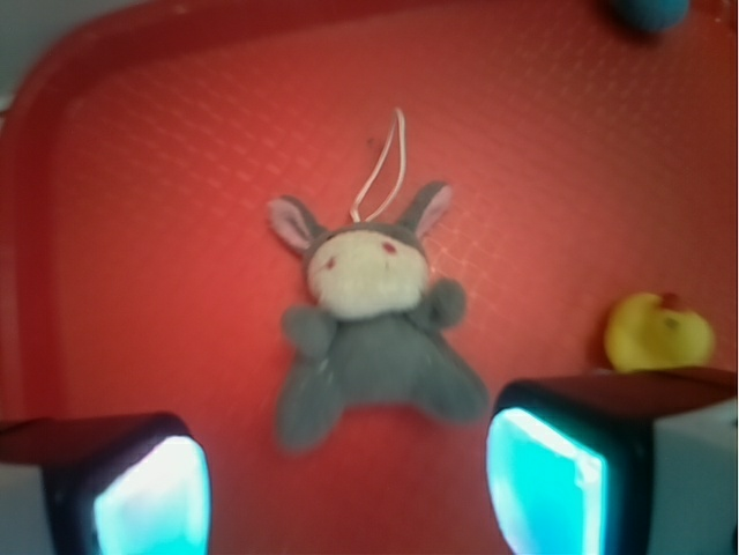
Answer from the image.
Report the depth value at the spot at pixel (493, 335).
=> Estimated at 17.0cm.
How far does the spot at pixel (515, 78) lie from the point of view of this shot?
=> Roughly 18.2cm from the viewpoint.
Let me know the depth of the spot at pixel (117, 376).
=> About 16.8cm from the camera.
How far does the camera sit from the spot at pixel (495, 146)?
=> It's 17.8cm away.
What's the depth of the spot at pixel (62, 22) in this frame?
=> I'd say 16.4cm.
